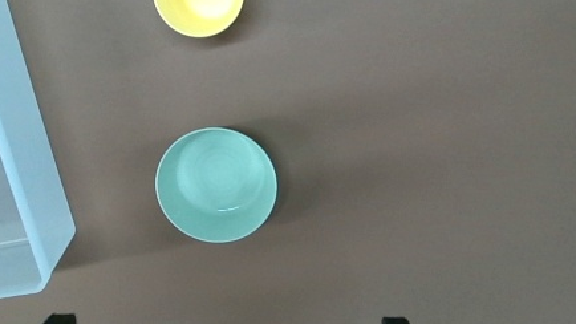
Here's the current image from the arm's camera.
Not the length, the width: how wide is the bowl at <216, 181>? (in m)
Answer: 0.124m
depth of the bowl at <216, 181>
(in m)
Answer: 0.553m
